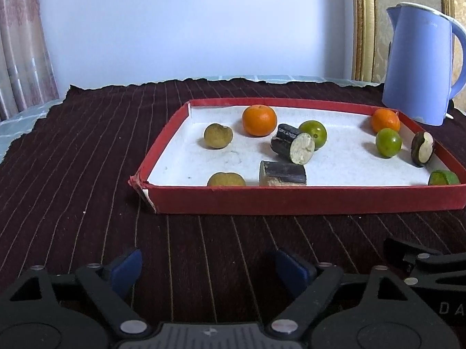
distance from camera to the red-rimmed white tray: 217mm
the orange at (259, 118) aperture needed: 41mm
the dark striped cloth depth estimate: 218mm
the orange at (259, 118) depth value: 280mm
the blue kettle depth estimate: 322mm
